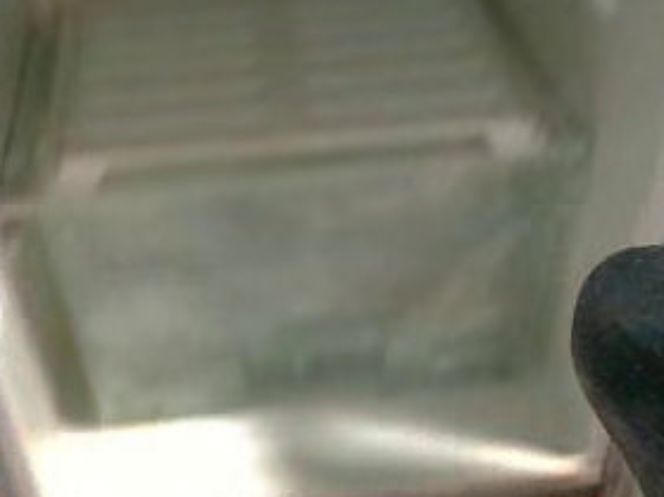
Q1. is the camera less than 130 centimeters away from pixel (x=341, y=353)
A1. yes

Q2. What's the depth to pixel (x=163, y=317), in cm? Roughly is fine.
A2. 68 centimeters

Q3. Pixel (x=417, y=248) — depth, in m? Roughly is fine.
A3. 0.68 meters

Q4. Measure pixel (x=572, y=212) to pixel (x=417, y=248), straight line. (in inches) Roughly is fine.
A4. 4 inches

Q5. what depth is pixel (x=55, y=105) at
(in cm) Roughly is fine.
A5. 64 centimeters

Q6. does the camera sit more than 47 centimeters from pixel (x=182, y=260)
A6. yes

